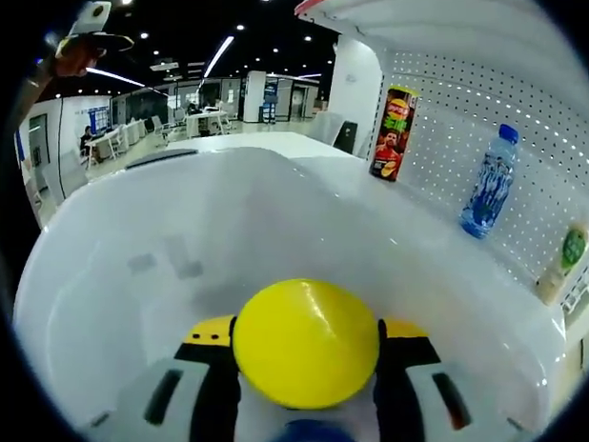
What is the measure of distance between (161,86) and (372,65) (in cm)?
669.2

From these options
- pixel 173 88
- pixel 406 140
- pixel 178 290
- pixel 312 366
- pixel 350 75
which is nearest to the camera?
pixel 312 366

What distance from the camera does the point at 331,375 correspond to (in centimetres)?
6.5

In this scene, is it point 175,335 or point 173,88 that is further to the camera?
point 173,88

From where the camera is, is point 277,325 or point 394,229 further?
point 394,229

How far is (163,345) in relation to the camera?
0.644 feet

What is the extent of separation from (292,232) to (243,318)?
0.138 meters

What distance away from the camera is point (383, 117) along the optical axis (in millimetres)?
348

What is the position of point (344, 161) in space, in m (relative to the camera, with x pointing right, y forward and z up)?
(0.125, 0.482, 0.151)

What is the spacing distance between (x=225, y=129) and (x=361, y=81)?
420.5 centimetres

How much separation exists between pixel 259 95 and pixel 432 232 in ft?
24.036

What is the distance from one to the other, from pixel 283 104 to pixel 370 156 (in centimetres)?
666.5

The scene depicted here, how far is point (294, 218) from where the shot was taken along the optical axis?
21.3 cm

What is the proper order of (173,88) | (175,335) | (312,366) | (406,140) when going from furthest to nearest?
(173,88), (406,140), (175,335), (312,366)

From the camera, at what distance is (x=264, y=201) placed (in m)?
0.259

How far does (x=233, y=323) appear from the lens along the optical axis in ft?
0.309

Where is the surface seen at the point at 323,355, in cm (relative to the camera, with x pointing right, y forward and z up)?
(1.2, 7.2, -5.8)

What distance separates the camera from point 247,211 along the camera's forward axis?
11.16 inches

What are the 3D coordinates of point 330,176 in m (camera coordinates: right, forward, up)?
(0.068, 0.373, 0.085)

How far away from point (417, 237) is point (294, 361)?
9.38 inches

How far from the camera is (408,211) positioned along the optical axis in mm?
291

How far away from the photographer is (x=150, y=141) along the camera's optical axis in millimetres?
4846

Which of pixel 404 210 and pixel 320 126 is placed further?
pixel 320 126
